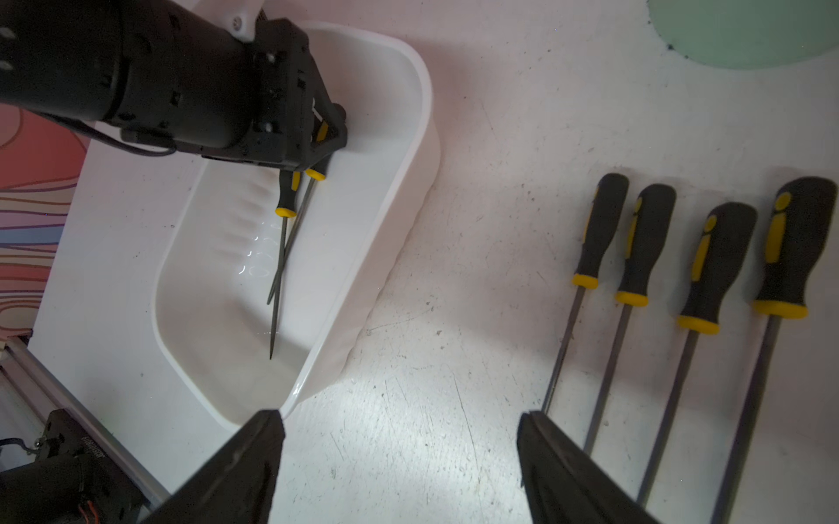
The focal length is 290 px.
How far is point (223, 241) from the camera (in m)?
0.27
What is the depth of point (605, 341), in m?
0.17
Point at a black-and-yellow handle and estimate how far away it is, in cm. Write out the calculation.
Pixel: (656, 199)
Endpoints: (629, 304), (660, 184)
Size in the image = sqrt((660 - 629)^2 + (304 - 184)^2) = 124 px
Actual size: about 6.3 cm
Depth = focal length * actual size / size in the image = 290 * 6.3 / 124 = 14.7 cm
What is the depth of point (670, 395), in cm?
15.4
